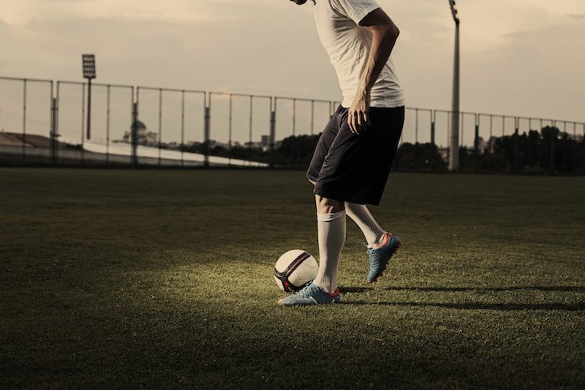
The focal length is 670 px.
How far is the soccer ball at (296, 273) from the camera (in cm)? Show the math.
Edge pixels: (274, 269), (318, 269)
Actual span ≈ 24.8 cm
Apparent span = 318 - 274 = 44 px
Depth = focal length · actual span / apparent span = 670 · 24.8 / 44 = 377.6 cm
